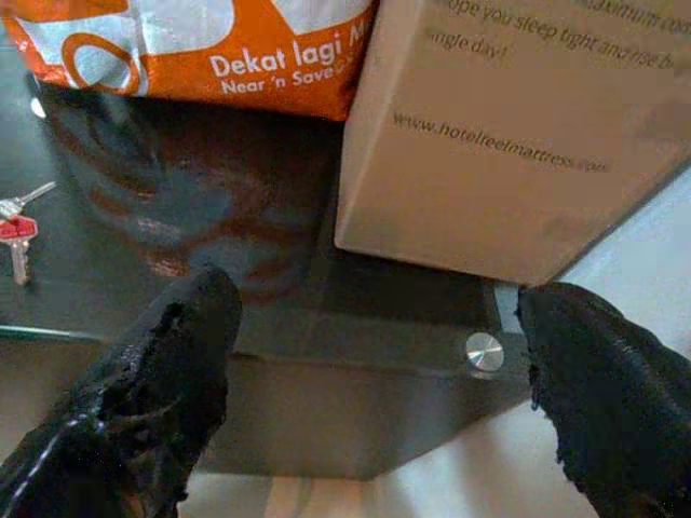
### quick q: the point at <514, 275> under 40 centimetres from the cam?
yes

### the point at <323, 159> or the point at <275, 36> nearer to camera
the point at <275, 36>

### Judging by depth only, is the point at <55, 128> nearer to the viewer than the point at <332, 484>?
yes

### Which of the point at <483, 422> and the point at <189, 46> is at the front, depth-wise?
the point at <189, 46>

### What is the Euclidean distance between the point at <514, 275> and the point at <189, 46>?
29.3 centimetres

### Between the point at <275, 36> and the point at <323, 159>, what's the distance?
10.0 centimetres

